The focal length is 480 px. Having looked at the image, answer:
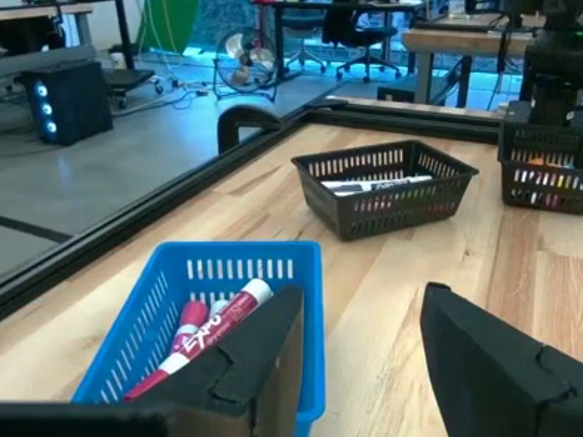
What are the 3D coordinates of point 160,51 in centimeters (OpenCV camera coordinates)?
(-138.1, -178.7, 524.0)

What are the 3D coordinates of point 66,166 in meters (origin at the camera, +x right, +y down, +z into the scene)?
(-1.397, -0.322, 3.082)

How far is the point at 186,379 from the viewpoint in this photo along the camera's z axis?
0.065 metres

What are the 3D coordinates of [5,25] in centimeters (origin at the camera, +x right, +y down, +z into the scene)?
(-199.3, -134.7, 348.4)

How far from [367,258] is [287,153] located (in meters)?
0.285

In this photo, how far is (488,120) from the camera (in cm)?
71.8

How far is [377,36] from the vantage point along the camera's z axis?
168.11 inches

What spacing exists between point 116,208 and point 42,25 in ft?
6.551

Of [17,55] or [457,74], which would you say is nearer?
[457,74]

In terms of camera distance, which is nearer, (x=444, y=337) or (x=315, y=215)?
(x=444, y=337)

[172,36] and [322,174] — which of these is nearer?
[322,174]

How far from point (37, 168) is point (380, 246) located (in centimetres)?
312.1

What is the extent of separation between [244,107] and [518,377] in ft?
2.241

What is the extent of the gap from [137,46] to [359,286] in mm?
5440

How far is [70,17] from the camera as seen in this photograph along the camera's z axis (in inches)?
149.61

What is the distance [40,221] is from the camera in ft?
7.945

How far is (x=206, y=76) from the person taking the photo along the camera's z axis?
16.351 feet

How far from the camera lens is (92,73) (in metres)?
3.511

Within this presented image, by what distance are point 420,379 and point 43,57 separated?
3.836 m

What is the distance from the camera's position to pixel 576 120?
63.1 centimetres

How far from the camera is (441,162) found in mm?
518

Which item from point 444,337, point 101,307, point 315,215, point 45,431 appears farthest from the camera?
point 315,215

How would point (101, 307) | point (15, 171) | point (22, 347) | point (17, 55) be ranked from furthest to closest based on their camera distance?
point (17, 55) > point (15, 171) > point (101, 307) > point (22, 347)
